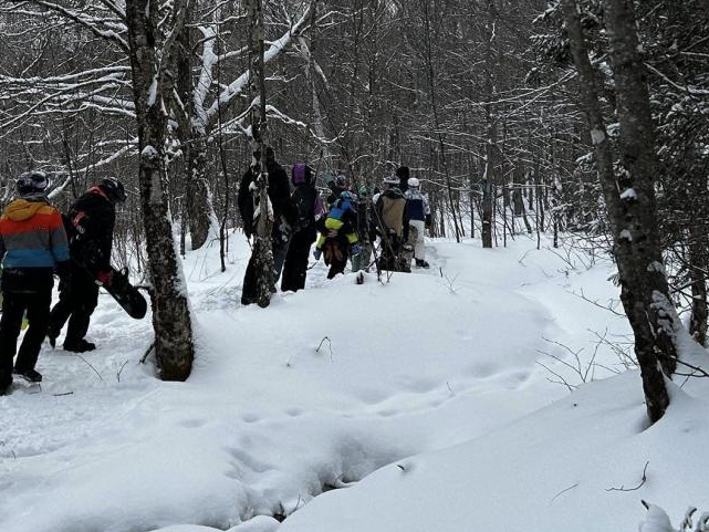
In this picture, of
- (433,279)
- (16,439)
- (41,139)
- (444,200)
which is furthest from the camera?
(444,200)

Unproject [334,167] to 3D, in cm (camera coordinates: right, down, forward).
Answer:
(-54, -244, 1805)

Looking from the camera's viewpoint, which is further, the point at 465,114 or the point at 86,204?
the point at 465,114

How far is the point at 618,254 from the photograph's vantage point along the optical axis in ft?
14.0

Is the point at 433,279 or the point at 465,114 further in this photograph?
the point at 465,114

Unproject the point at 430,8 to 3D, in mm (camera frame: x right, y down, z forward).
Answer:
(2331, -8231, 23762)

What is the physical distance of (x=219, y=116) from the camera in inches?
476

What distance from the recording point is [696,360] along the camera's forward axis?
14.2 feet

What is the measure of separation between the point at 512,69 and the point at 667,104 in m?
16.9

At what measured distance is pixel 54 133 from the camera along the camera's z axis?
55.8 feet

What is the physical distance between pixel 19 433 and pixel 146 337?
2.32m

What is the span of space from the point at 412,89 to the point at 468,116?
2488 mm

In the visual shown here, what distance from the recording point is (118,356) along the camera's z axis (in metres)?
6.87

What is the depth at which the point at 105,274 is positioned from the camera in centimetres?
627

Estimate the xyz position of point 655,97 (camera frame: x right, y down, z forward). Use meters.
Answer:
(2.63, -1.51, 7.00)

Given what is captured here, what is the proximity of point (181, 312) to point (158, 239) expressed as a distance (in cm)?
71

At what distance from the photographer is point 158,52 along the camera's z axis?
584cm

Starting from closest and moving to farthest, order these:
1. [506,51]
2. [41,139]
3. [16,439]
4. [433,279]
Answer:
[16,439]
[433,279]
[41,139]
[506,51]

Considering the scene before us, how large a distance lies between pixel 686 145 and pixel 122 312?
621 centimetres

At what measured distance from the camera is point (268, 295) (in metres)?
8.28

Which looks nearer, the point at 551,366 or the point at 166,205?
the point at 166,205

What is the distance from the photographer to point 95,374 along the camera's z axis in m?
6.45

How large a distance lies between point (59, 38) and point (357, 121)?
764 cm
